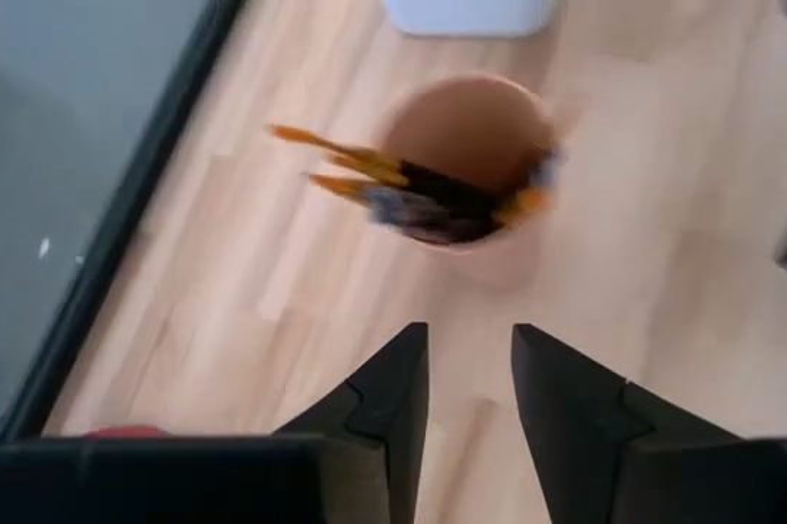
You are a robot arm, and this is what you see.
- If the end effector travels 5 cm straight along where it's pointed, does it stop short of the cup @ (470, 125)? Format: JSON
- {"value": true}
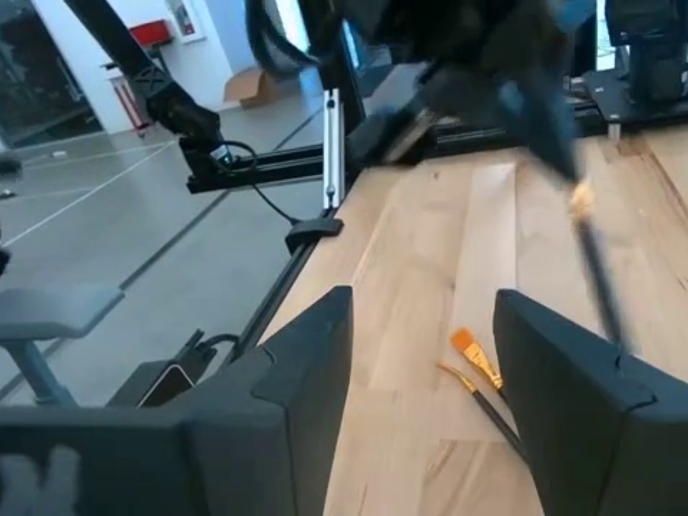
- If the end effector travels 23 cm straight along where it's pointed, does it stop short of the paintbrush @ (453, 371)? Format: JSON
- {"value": false}
